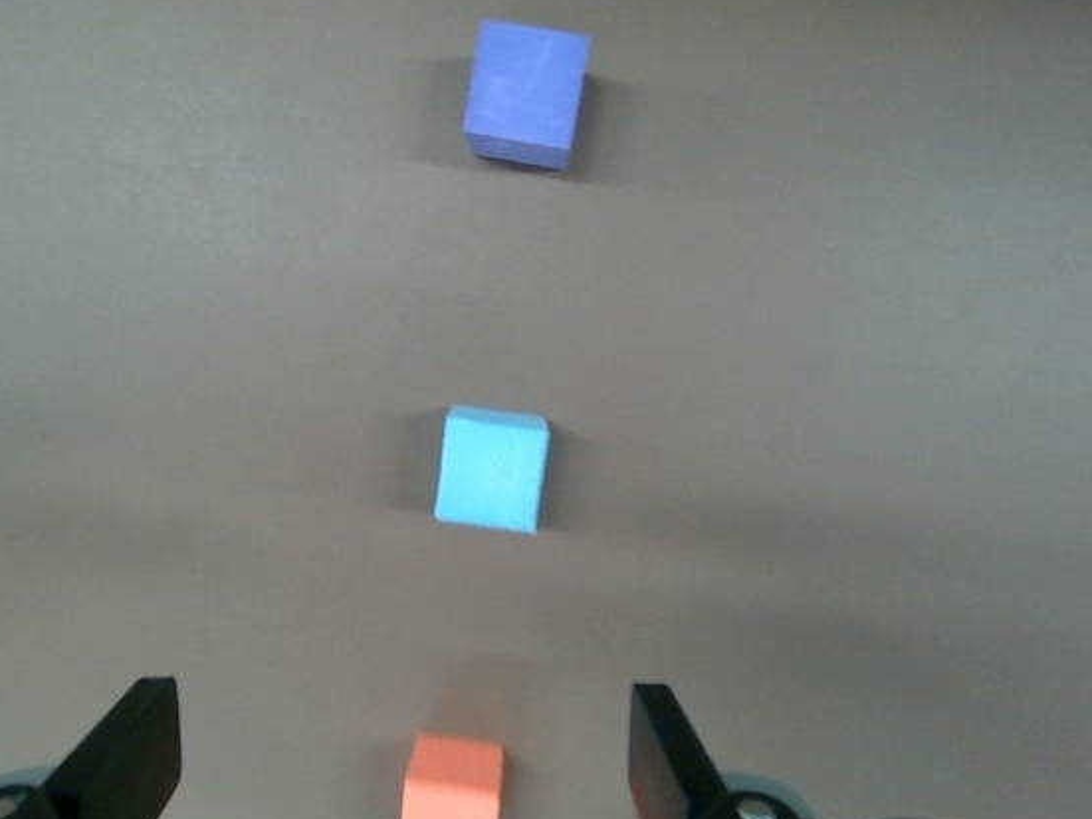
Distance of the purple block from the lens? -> ~416 mm
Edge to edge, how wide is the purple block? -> ~63 mm
